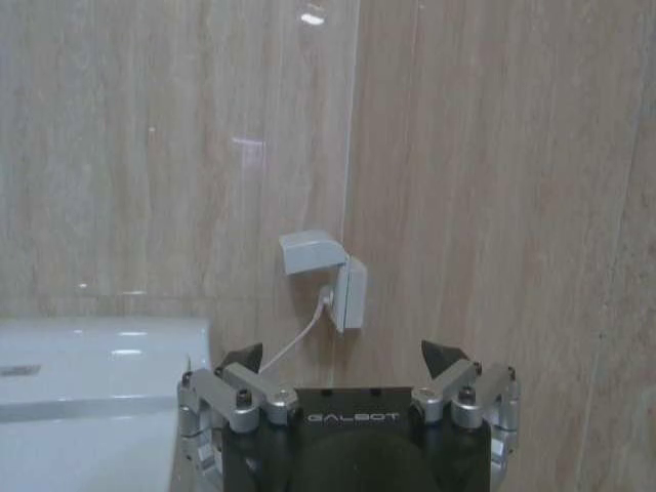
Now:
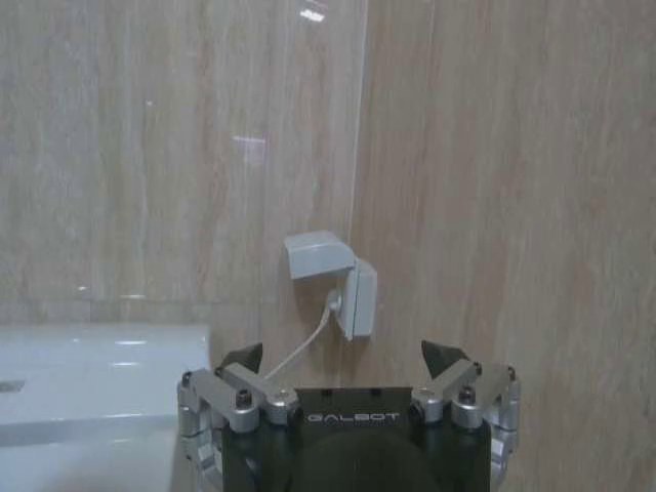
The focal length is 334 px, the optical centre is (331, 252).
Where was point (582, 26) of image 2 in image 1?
[534, 46]
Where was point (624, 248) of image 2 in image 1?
[564, 240]
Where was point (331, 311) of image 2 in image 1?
[324, 305]
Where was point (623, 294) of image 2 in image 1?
[563, 280]
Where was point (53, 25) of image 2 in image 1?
[62, 36]
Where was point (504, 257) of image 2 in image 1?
[473, 251]
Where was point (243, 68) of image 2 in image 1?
[240, 76]
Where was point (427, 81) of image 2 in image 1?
[411, 89]
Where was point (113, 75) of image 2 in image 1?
[118, 83]
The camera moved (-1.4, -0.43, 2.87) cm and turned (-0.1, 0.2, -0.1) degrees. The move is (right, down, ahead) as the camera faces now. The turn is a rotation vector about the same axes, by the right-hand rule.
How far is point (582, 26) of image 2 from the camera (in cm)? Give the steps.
In image 1: (534, 46)
Lens distortion: small, but non-square pixels can throw off triangulation
Depth by eye: about 20.8 cm
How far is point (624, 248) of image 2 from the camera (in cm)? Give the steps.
In image 1: (564, 240)
Lens distortion: small
With the camera's turn undone = (564, 240) rotated by (0.1, -0.2, 0.1) degrees = (562, 240)
Parallax in x = 562 - 624 = -62 px
Pixels from centre = 562 - 331 = 231 px
Depth = (focal length * move right - pixels from centre * move ahead) / parallax = (334 * (-1.4) - 231 * 2.87) / (-62) = (-467.6 - 662.97) / (-62) = -1130.57 / (-62) = 18.2 cm
